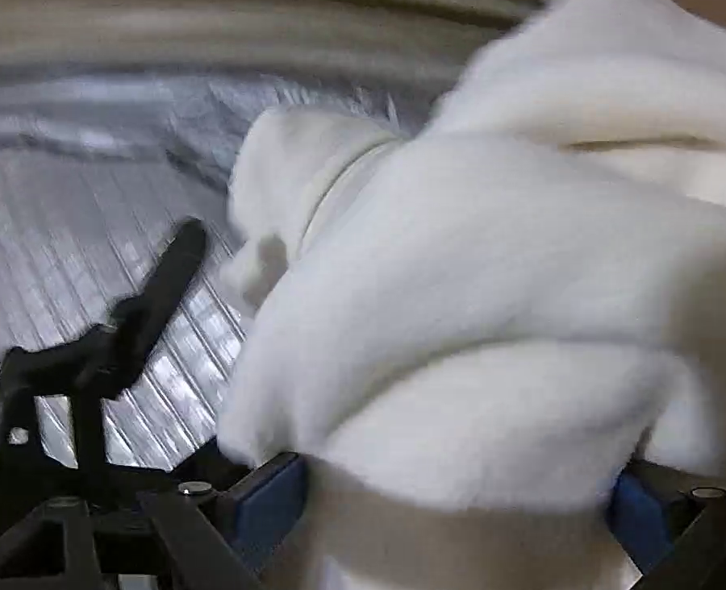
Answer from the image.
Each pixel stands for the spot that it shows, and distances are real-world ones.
d(the point at x=335, y=78, the point at x=20, y=165): 67.0 centimetres
the point at x=195, y=516 depth: 8.7 centimetres
depth at the point at x=102, y=271: 100.6 centimetres
d(the point at x=195, y=516, the point at x=117, y=540): 1.3 centimetres
camera range to the point at x=141, y=184: 106.7 centimetres
